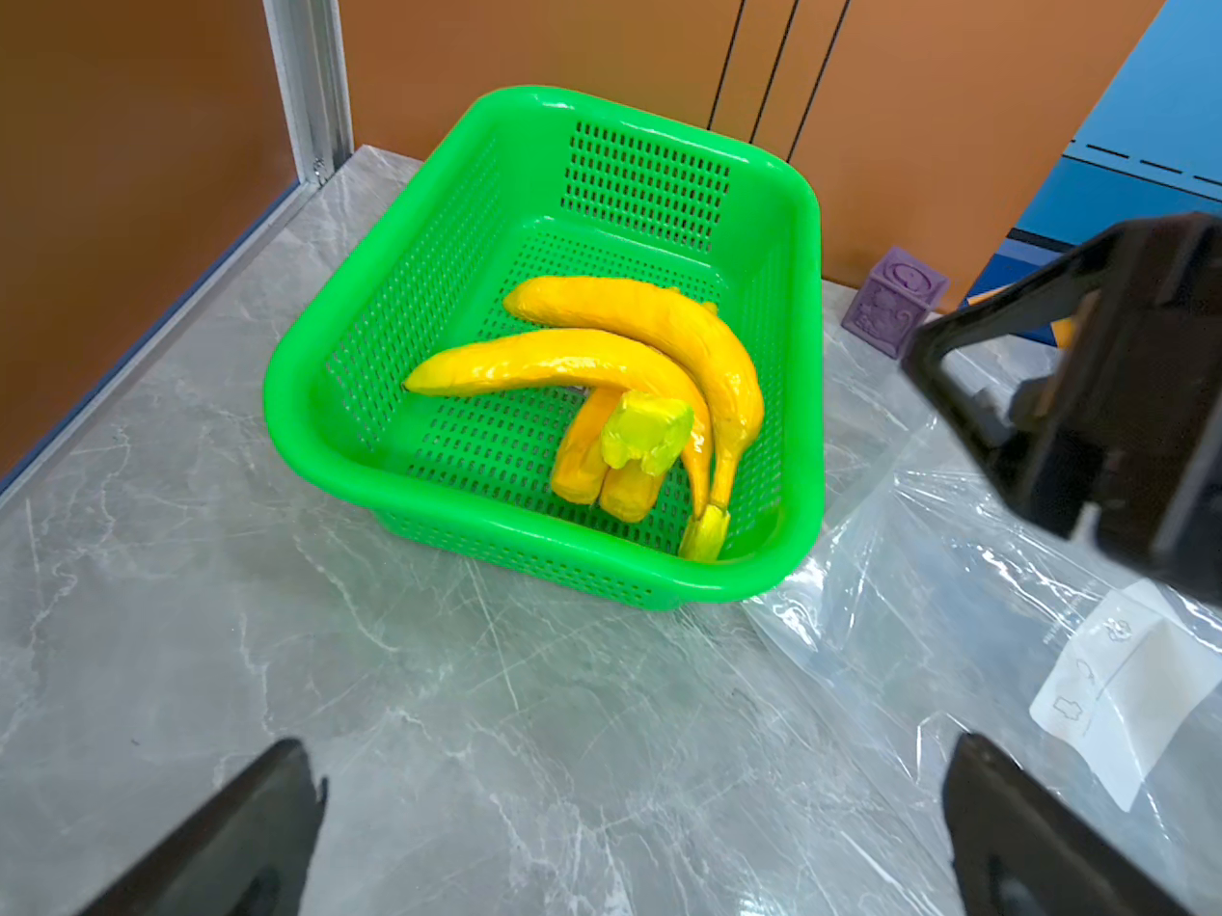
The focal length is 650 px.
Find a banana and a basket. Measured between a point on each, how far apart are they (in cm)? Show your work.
Banana: pixel (580, 469), depth ≈ 33.8 cm
Basket: pixel (567, 183), depth ≈ 54.5 cm
Gap across the image ≈ 20.7 cm
Depth gap = 54.5 − 33.8 = 20.7 cm
Straight-line distance = √(gap across the image² + depth gap²) = √(20.7² + 20.7²) = 29.3 cm
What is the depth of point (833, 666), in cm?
35.8
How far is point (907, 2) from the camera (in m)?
0.467
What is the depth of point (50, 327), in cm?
37.3
